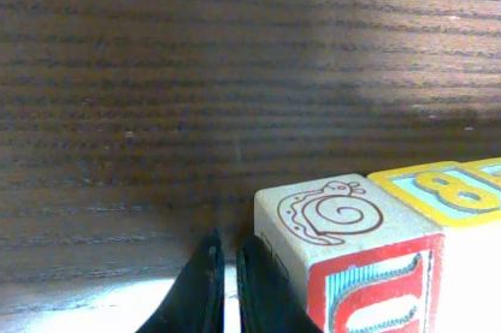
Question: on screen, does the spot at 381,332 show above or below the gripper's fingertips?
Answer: Below

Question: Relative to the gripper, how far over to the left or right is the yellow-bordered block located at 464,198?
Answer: Right: 0.054 metres

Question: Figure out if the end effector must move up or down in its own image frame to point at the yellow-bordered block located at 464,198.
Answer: Up

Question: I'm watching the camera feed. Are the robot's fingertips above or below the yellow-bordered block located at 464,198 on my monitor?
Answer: Below

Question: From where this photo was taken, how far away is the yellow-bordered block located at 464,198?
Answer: 0.088 metres

